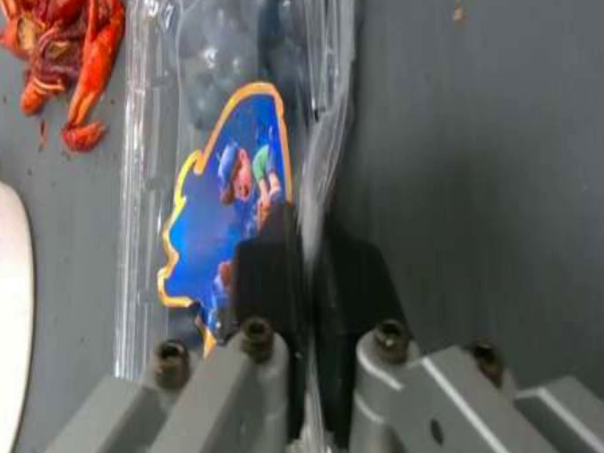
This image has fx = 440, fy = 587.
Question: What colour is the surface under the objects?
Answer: The surface is dark grey.

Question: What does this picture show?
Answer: A close view from above a gripper holding the edge of a clear plastic package with a cartoon label, on a dark surface with some dried red pieces and part of a white object nearby.

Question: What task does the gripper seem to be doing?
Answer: Grasping a clear plastic package

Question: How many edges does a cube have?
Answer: Twelve edges

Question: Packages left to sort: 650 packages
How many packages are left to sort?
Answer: There are 650 packages left to sort.

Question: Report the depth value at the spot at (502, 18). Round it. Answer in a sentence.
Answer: The spot at (502, 18) sits about 5 inches away.

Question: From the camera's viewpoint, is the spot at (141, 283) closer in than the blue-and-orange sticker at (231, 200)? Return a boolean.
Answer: false

